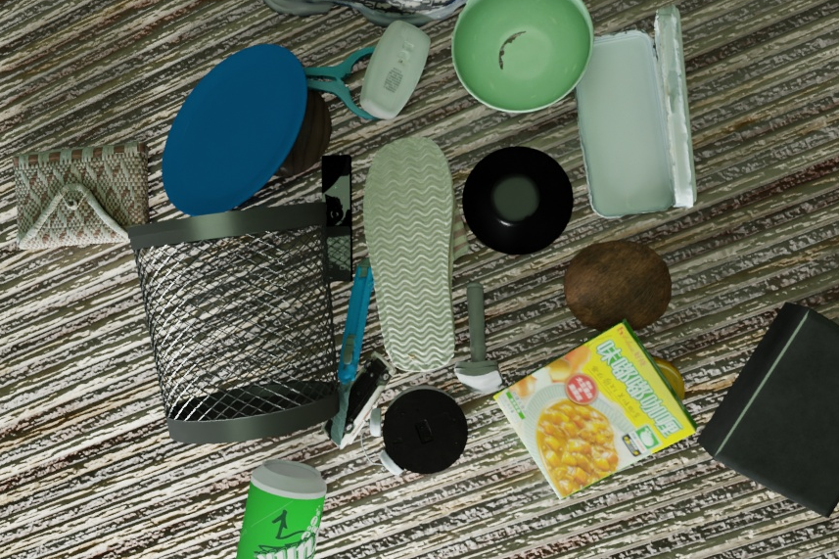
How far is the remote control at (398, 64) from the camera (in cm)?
103.1
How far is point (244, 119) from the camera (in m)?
1.036
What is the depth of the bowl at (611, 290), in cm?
97.7
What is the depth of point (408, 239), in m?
0.993
